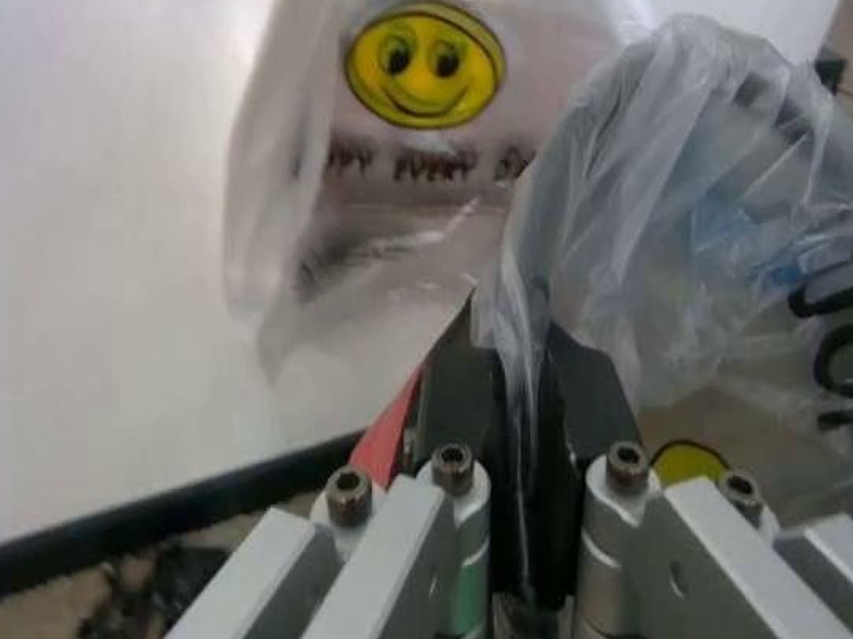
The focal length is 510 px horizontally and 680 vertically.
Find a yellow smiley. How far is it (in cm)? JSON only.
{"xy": [426, 67], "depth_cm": 36.7}
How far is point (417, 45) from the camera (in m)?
0.361
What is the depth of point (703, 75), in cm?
14.7
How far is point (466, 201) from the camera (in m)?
0.417
